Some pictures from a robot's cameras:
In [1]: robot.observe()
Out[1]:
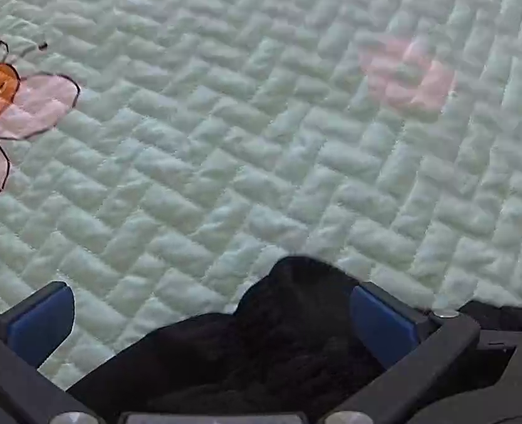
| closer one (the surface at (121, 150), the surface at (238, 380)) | The surface at (238, 380). |
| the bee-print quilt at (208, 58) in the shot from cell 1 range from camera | 10.1 inches. |
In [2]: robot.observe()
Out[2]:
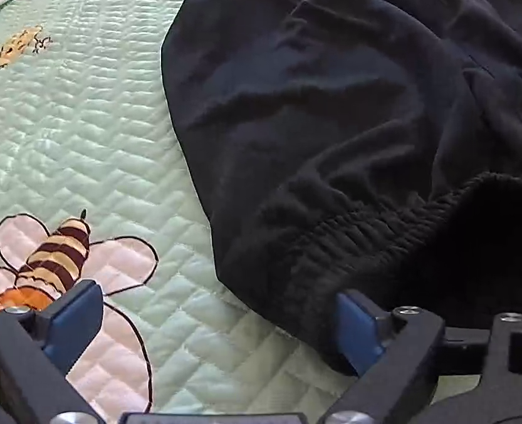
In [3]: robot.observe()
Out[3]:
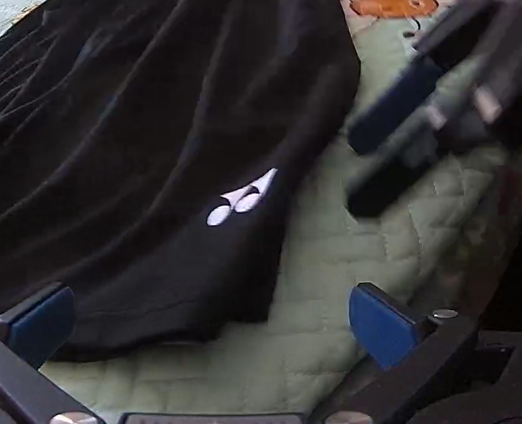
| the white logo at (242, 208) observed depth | 8.4 inches. |
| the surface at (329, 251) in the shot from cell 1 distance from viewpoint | 8.0 inches. |
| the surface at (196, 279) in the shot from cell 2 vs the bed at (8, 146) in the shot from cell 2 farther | The bed at (8, 146) in the shot from cell 2. |
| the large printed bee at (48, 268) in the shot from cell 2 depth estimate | 10.6 inches. |
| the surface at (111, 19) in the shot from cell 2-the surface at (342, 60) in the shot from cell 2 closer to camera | The surface at (342, 60) in the shot from cell 2. |
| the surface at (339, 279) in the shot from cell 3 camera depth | 7.5 inches. |
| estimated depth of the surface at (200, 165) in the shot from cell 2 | 11.0 inches. |
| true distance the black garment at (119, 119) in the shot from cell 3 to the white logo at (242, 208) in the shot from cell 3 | 4.8 inches. |
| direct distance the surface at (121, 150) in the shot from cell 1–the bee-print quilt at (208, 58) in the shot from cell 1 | 2.9 inches. |
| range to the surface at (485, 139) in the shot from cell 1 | 8.6 inches. |
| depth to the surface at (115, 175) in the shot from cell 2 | 12.4 inches. |
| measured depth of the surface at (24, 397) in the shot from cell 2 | 2.5 inches. |
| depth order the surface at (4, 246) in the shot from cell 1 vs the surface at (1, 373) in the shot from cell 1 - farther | The surface at (4, 246) in the shot from cell 1. |
